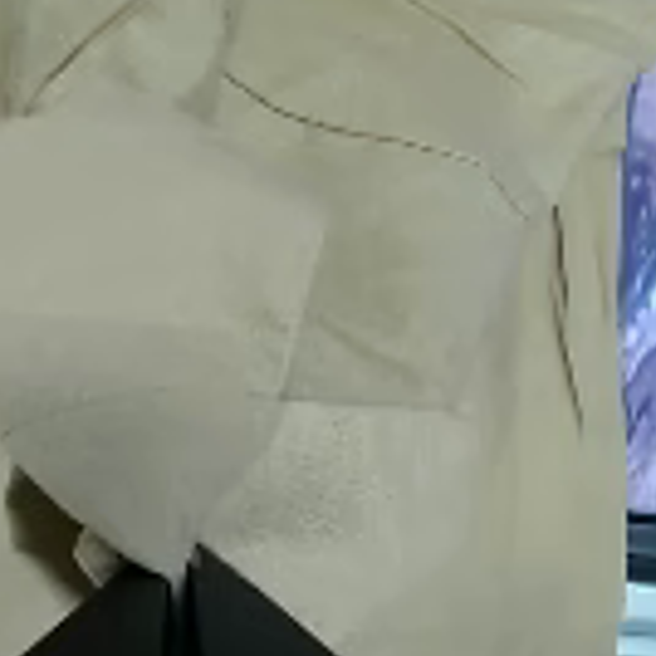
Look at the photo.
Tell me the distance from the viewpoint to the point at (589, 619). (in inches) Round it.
Maybe 16 inches.

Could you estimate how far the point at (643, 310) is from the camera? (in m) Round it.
About 0.40 meters.

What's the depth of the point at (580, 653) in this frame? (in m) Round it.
Its depth is about 0.41 meters.

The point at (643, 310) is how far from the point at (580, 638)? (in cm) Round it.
12 centimeters

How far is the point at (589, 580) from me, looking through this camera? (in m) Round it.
Around 0.40 meters.

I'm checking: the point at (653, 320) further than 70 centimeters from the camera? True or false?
false

